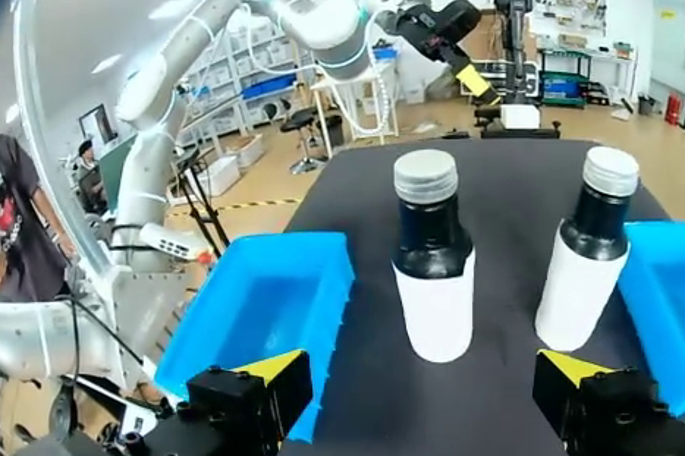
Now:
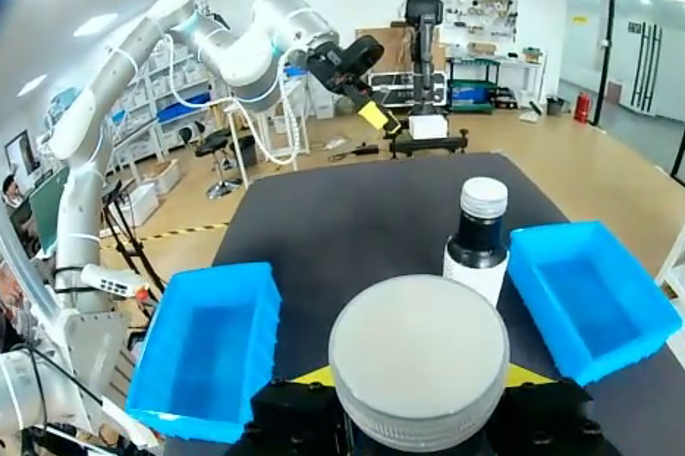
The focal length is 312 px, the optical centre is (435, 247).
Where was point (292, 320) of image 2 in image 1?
[365, 301]
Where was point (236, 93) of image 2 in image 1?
[320, 58]
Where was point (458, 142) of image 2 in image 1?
[551, 134]
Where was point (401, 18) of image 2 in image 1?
[490, 5]
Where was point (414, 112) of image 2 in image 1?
[506, 100]
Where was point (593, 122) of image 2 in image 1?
[683, 125]
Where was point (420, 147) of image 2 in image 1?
[512, 135]
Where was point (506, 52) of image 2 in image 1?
[597, 45]
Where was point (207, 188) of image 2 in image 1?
[291, 163]
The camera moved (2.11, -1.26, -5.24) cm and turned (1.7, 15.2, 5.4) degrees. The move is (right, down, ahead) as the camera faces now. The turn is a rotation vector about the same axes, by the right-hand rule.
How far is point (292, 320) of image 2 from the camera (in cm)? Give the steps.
In image 1: (365, 301)
Lens distortion: too large to triangulate
Depth: about 37.9 cm
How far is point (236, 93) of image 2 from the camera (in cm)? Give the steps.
In image 1: (320, 58)
Lens distortion: too large to triangulate
Depth: about 43.4 cm
